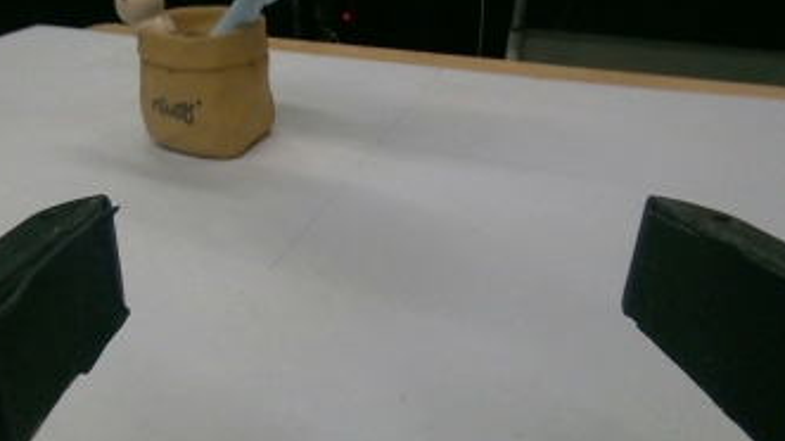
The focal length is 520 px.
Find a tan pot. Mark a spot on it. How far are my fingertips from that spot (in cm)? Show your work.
Where the fingertips would meet: at (369, 229), depth ~ 11.2 cm
Tan pot: at (205, 74), depth ~ 29.1 cm
Ahead = object depth - fingertip depth = 29.1 - 11.2 = 17.9 cm
Right of the fingertips ~ -7.9 cm
Down from the fingertips ~ -7.7 cm
Total distance = sqrt(ahead**2 + right**2 + down**2) = sqrt(17.9**2 + (-7.9)**2 + (-7.7)**2) = 21.0 cm
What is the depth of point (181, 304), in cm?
21.5
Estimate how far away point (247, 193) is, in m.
0.288
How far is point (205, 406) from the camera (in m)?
0.173
